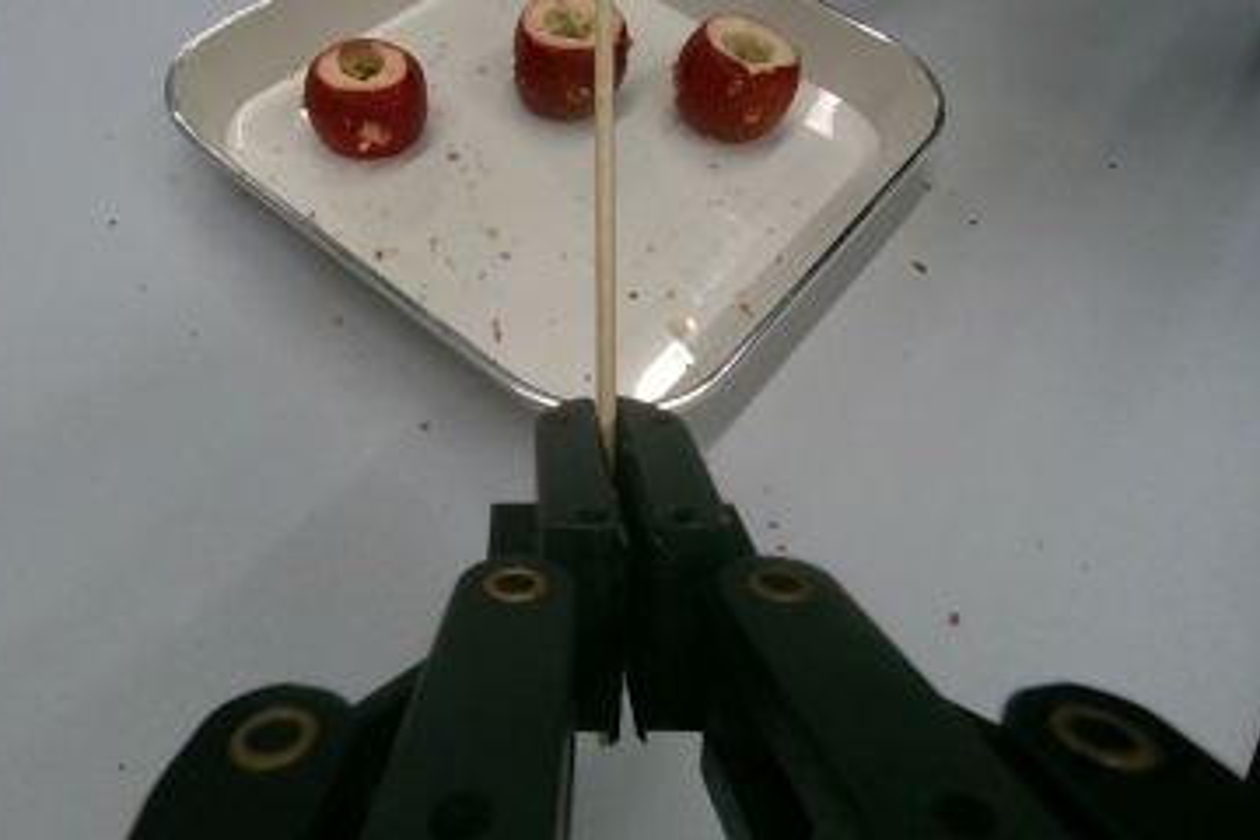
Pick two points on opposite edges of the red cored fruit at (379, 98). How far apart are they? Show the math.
True span ≈ 2.8 cm
Edges: (306, 98), (425, 98)
Apparent span = 425 - 306 = 119 px
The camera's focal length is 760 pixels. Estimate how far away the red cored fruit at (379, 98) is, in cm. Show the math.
Depth = focal length × true span / apparent span = 760 × 2.8 / 119 = 17.9 cm
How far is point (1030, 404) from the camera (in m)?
0.167
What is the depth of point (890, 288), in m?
0.181
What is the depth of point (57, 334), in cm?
16.1
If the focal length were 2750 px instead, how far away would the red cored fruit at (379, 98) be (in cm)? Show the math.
Depth = focal length × true span / apparent span = 2750 × 2.8 / 119 = 64.7 cm
